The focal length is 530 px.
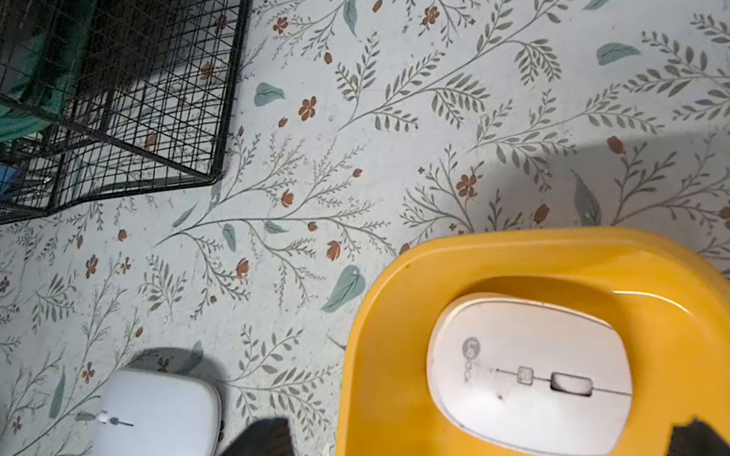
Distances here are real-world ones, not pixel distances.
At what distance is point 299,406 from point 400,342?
0.11 metres

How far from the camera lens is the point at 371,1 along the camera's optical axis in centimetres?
36.4

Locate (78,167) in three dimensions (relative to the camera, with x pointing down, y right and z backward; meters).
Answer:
(-0.056, -0.247, -0.540)

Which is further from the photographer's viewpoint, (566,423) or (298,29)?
(298,29)

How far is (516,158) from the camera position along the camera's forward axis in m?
0.28

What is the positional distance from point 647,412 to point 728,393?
3.4 cm

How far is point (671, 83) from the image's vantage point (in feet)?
0.75

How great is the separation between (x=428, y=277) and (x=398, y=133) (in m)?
0.12

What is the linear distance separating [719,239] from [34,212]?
55.9cm

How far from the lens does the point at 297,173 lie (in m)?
0.38

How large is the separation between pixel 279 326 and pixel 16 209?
305 mm

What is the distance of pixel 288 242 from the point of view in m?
0.37

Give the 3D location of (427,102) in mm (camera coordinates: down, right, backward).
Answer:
(-73, 39, -320)

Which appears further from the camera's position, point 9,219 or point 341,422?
point 9,219

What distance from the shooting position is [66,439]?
468 mm

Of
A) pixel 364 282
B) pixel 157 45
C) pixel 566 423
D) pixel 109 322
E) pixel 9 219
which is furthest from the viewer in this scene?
pixel 9 219

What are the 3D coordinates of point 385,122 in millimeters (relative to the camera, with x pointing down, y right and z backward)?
(-63, 15, -338)

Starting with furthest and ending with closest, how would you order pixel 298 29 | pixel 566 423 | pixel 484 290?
pixel 298 29, pixel 484 290, pixel 566 423

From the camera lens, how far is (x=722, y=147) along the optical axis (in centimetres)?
21.3

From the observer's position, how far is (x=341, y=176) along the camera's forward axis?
353 mm

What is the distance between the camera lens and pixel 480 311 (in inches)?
9.51

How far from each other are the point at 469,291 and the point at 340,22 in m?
0.22
